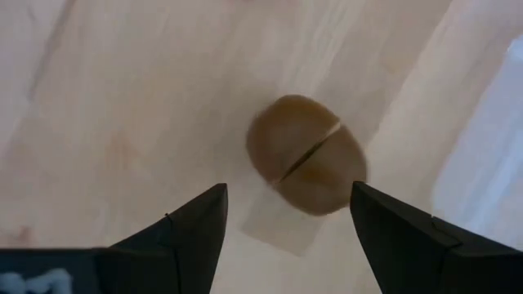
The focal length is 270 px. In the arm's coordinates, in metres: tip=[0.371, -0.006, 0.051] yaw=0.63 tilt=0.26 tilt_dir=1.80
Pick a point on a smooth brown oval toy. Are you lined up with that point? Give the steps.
Smooth brown oval toy: at (306, 153)
Spot straight below the gripper: (277, 180)
Gap right in the image ≈ 0.014 m
Gap up in the image ≈ 0.014 m
Image right, in the arm's axes = (cos(yaw), sin(yaw)) = (cos(0.63), sin(0.63)) = (0.808, 0.589)
Image up, in the arm's axes = (-sin(yaw), cos(yaw)) = (-0.589, 0.808)
Move = gap right × image right + gap up × image up = 0.014 × (0.808, 0.589) + 0.014 × (-0.589, 0.808) = (0.003, 0.020) m
Goal = tip + move = (0.371, -0.006) + (0.003, 0.020) = (0.374, 0.014) m
Distance to move = √(0.003² + 0.020²) = 0.02022 m
Lined up (within 0.02 m)? 0.02022 ≥ 0.02, so no
